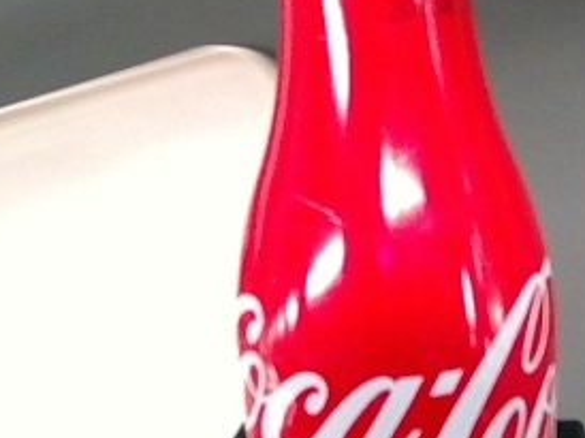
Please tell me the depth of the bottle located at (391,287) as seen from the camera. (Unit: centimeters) 10.7cm
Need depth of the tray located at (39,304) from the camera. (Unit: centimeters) 49.4cm
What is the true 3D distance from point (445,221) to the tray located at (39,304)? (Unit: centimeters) 42.0cm
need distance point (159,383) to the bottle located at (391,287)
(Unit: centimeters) 38.6cm
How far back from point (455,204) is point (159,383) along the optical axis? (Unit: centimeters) 36.8cm
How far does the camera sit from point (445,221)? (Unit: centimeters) 10.7cm
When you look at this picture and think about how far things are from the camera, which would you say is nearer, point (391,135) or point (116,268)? point (391,135)
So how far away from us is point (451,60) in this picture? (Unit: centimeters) 10.8cm
